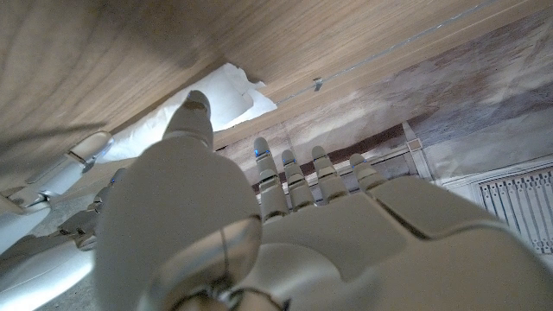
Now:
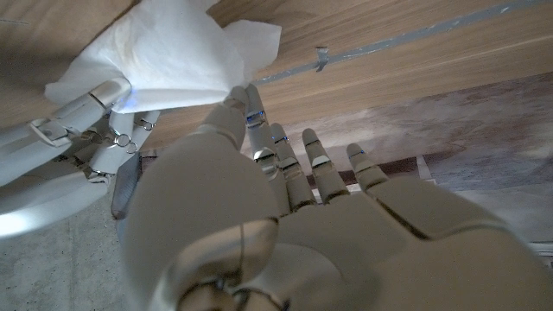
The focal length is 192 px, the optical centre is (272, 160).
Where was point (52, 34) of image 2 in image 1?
hidden
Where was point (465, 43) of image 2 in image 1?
[420, 43]
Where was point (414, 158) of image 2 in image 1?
[400, 124]
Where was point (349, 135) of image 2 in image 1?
[344, 116]
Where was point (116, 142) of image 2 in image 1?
moved
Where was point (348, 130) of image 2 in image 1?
[343, 112]
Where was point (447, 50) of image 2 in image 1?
[408, 49]
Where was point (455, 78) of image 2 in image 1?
[422, 55]
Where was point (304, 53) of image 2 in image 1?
[305, 84]
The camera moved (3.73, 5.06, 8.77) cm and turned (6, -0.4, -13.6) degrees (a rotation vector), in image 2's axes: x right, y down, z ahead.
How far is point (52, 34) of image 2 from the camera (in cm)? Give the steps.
In image 1: hidden, so can't triangulate
Depth ≈ 15.9 cm
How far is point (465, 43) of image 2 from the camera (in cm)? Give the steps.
In image 1: (420, 43)
Lens distortion: small, but non-square pixels can throw off triangulation
Depth ≈ 23.3 cm
